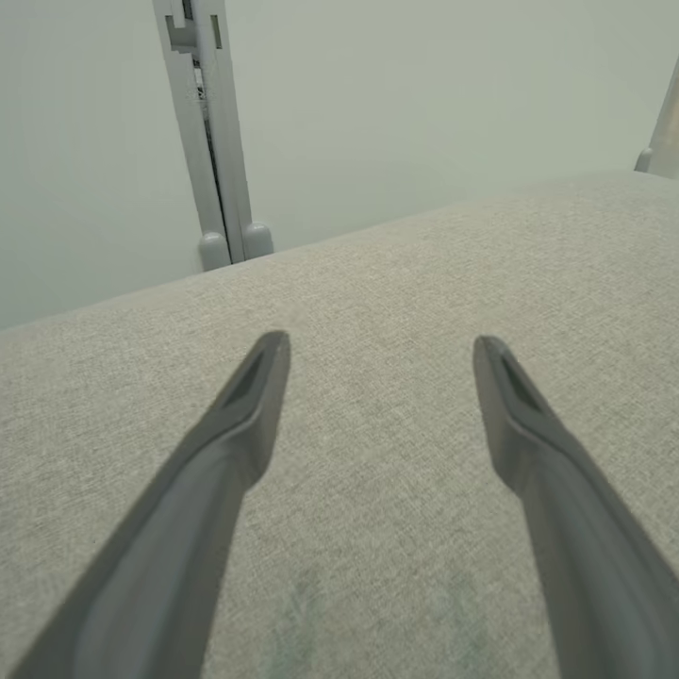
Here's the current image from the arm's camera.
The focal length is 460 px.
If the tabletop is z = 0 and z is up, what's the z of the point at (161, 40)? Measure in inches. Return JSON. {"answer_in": 4.3}
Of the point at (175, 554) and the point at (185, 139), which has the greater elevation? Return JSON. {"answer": "point at (175, 554)"}
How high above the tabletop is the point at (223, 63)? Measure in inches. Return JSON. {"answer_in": 3.2}
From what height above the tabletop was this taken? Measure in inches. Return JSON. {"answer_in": 6.0}
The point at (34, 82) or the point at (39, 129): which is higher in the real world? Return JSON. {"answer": "point at (34, 82)"}
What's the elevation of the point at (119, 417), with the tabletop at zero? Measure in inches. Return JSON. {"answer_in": 0.0}
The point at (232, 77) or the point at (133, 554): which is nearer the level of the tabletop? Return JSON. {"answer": "point at (232, 77)"}
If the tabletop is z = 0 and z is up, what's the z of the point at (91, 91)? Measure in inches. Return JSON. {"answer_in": 2.5}
